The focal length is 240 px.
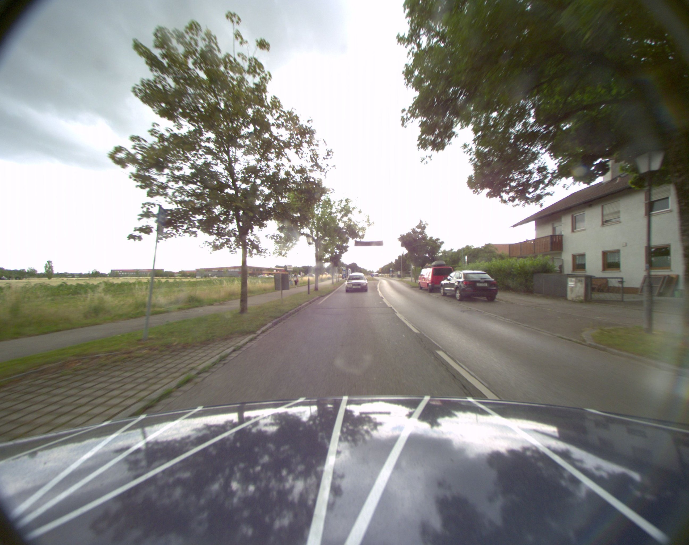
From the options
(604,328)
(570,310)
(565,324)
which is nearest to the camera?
(604,328)

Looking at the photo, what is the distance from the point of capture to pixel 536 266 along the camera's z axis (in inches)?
545

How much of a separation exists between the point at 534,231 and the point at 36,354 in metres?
29.1

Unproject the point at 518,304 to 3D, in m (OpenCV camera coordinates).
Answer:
(8.61, 1.44, 12.06)

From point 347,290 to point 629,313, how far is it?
46.8ft

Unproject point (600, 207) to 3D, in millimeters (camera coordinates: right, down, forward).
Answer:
(15534, -4117, 14744)

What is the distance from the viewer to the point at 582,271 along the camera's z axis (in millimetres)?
16203

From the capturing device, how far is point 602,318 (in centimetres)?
810

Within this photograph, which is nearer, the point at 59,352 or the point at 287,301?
the point at 59,352

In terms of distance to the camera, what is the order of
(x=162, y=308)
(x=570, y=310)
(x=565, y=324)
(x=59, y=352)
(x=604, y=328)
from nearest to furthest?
(x=59, y=352) < (x=604, y=328) < (x=565, y=324) < (x=570, y=310) < (x=162, y=308)

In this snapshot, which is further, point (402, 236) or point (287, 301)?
point (402, 236)

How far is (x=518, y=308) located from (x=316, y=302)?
31.9 ft

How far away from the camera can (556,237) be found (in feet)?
57.8

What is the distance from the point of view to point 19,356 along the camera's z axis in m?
4.68

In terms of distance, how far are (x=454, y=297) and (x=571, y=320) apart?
722 centimetres

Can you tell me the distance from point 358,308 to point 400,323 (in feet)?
11.5

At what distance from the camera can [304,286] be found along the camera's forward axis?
3165cm

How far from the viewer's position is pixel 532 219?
20533 mm

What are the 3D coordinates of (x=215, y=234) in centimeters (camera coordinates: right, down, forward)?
(-484, -150, 901)

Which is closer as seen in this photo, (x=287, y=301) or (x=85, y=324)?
(x=85, y=324)

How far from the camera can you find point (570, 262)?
17084 mm

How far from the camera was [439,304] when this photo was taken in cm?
1230

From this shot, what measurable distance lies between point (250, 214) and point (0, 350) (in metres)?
6.06
